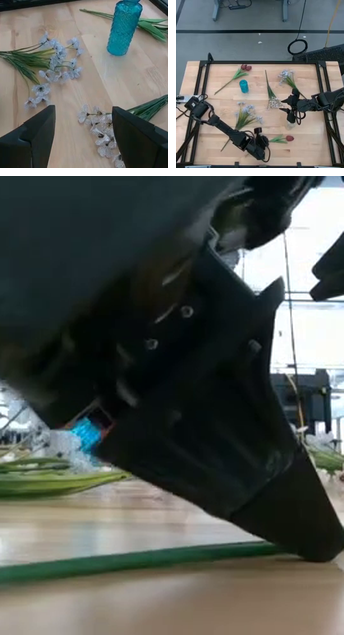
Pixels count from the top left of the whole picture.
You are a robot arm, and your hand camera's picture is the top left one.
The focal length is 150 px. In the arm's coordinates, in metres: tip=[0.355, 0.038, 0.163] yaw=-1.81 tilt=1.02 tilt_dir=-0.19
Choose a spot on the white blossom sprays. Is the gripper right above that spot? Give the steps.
White blossom sprays: at (47, 60)
Spot straight below the gripper: (85, 160)
Gap right in the image ≈ -0.078 m
Gap up in the image ≈ 0.215 m
Image right, in the arm's axes = (cos(yaw), sin(yaw)) = (cos(-1.81), sin(-1.81)) = (-0.237, -0.972)
Image up, in the arm's axes = (-sin(yaw), cos(yaw)) = (0.972, -0.237)
Move = gap right × image right + gap up × image up = -0.078 × (-0.237, -0.972) + 0.215 × (0.972, -0.237) = (0.227, 0.025) m
Target = tip + move = (0.355, 0.038) + (0.227, 0.025) = (0.582, 0.063) m
Distance to move = √(0.227² + 0.025²) = 0.228 m
Lined up (within 0.02 m)? 0.228 ≥ 0.02, so no
